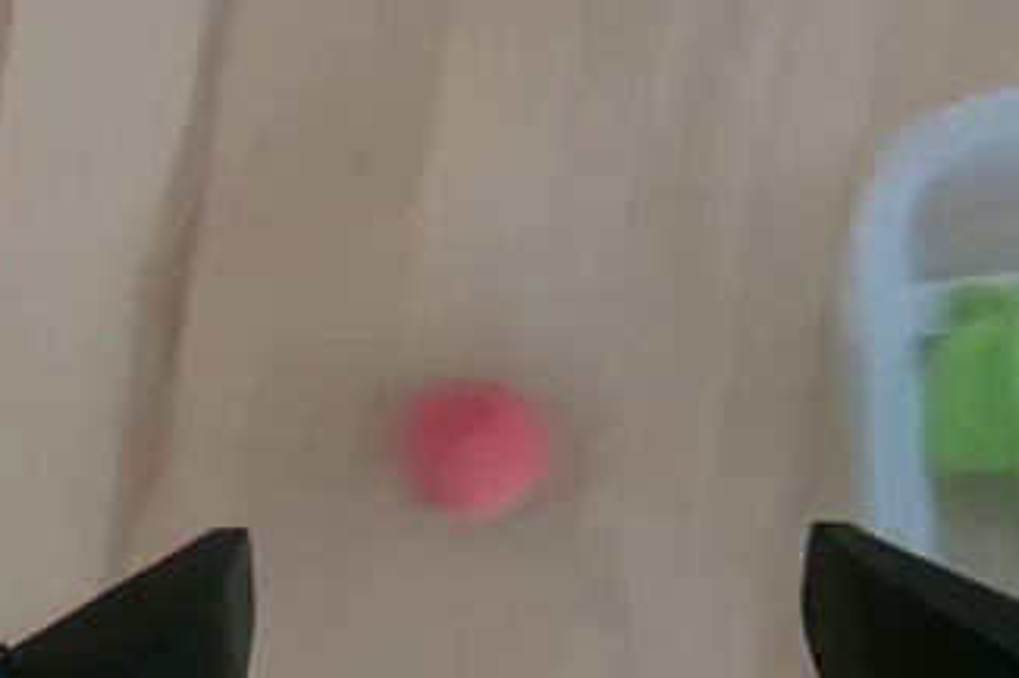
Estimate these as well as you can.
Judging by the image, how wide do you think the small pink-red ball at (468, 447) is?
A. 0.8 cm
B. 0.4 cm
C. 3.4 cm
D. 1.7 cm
C. 3.4 cm
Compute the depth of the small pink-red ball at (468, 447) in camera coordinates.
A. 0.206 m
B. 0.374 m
A. 0.206 m
